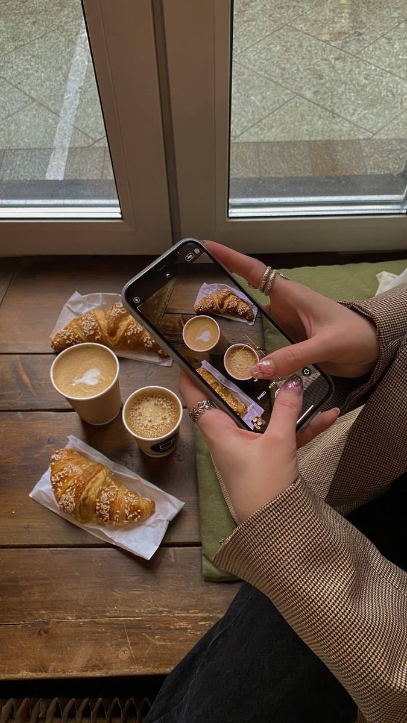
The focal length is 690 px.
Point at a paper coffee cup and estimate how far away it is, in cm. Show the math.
Position in the image: (97, 401)
Edge pixels: (71, 346), (107, 423)
Size in the image = sqrt((107 - 71)^2 + (423 - 346)^2) = 85 px
Actual size ≈ 10.8 cm
Depth = focal length * actual size / size in the image = 690 * 10.8 / 85 = 87.7 cm
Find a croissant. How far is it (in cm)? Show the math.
Position in the image: (107, 332)
Edge pixels: (56, 332), (154, 339)
Size in the image = sqrt((154 - 56)^2 + (339 - 332)^2) = 98 px
Actual size ≈ 13.6 cm
Depth = focal length * actual size / size in the image = 690 * 13.6 / 98 = 95.8 cm
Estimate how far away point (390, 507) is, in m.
0.73
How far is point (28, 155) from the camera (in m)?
1.03
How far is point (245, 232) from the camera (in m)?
1.08
